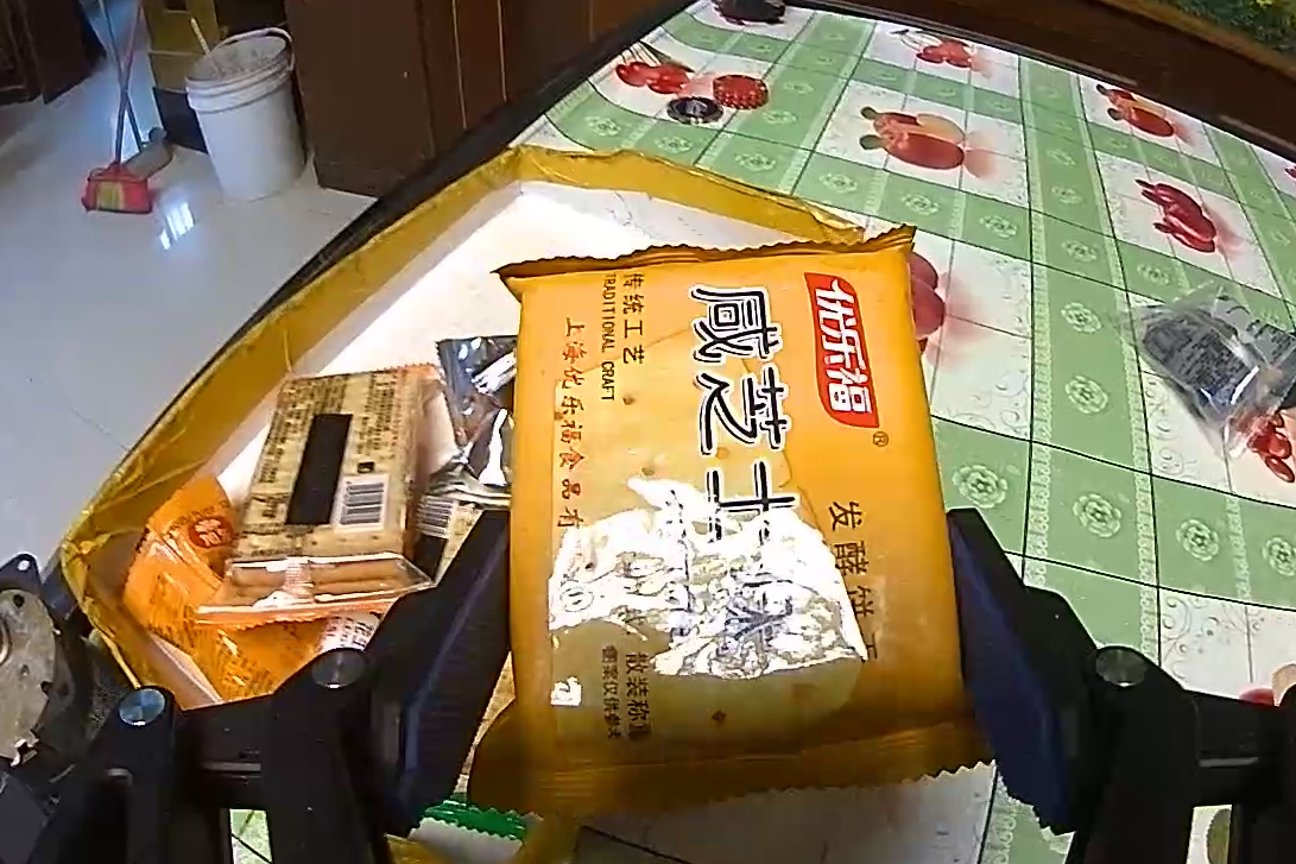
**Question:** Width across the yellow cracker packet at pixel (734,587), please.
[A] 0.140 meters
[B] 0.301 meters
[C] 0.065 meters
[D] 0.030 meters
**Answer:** C

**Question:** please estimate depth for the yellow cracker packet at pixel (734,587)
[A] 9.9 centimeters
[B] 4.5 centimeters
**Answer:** A

